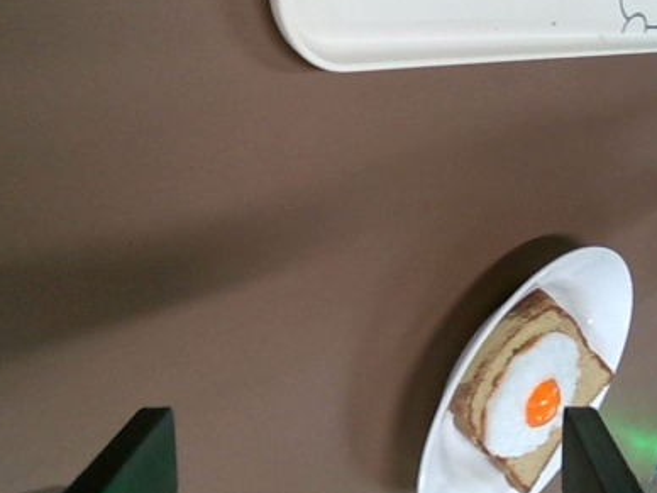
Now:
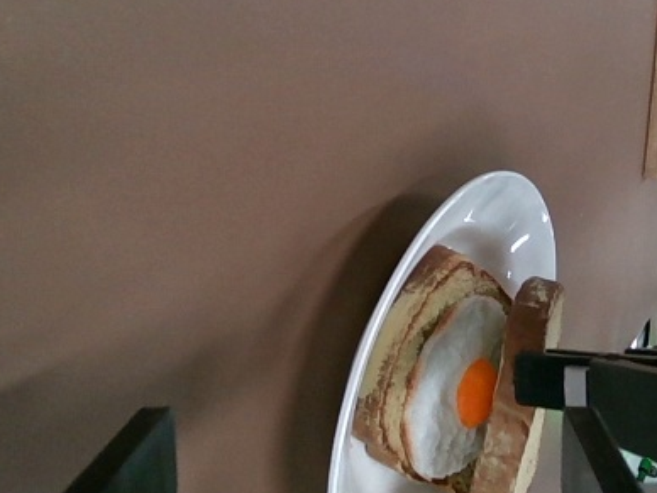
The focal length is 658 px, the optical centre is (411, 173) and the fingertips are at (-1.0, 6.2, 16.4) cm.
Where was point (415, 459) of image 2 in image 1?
[487, 438]
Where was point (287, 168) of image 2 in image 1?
[449, 230]
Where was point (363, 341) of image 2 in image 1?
[472, 348]
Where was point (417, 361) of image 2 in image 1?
[504, 369]
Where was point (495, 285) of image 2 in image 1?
[576, 327]
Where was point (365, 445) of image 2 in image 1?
[454, 417]
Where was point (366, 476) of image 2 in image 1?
[451, 440]
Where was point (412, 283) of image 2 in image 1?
[513, 313]
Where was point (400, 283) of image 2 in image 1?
[505, 311]
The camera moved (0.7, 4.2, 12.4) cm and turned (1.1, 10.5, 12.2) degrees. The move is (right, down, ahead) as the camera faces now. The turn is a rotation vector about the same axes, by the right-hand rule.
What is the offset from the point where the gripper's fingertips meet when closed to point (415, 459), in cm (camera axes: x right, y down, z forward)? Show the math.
Match in image 1: (487, 438)
Lens distortion: small
Without the rotation = (487, 438) rotated by (-1.1, -10.5, -12.2) degrees = (422, 440)
Parallax in y = 440 − 459 = -19 px
Pixels from centre = 440 − 173 = 267 px
Depth = (focal length × move down − pixels from centre × move ahead) ÷ parallax = (658 × 4.2 − 267 × 12.4) ÷ (-19) = (2763.6 − 3310.8) ÷ (-19) = -547.2 ÷ (-19) = 28.8 cm
Right of the camera = (x − centre x) × depth ÷ focal length = (415 − 411) × 28.8 ÷ 658 = 0.2 cm
Down from the camera = (y − centre y) × depth ÷ focal length = (459 − 173) × 28.8 ÷ 658 = 12.5 cm
Offset = (right, down, depth) − fingertips = (0.2, 12.5, 28.8) − (-1.0, 6.2, 16.4) = (1.2, 6.3, 12.4) cm
Would the fingertips close on that exact spot? no
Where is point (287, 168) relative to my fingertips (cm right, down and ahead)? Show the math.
Match in image 1: (449, 230)
Lens distortion: small
Without the rotation = (449, 230) rotated by (-1.1, -10.5, -12.2) degrees = (341, 246)
Parallax in y = 246 − 168 = 78 px
Pixels from centre = 246 − 173 = 73 px
Depth = (focal length × move down − pixels from centre × move ahead) ÷ parallax = (658 × 4.2 − 73 × 12.4) ÷ 78 = (2763.6 − 905.2) ÷ 78 = 1858.4 ÷ 78 = 23.8 cm
Right of the camera = (x − centre x) × depth ÷ focal length = (287 − 411) × 23.8 ÷ 658 = -4.5 cm
Down from the camera = (y − centre y) × depth ÷ focal length = (168 − 173) × 23.8 ÷ 658 = -0.2 cm
Offset = (right, down, depth) − fingertips = (-4.5, -0.2, 23.8) − (-1.0, 6.2, 16.4) = (-3.5, -6.4, 7.4) cm
Would the fingertips close on that exact spot? no
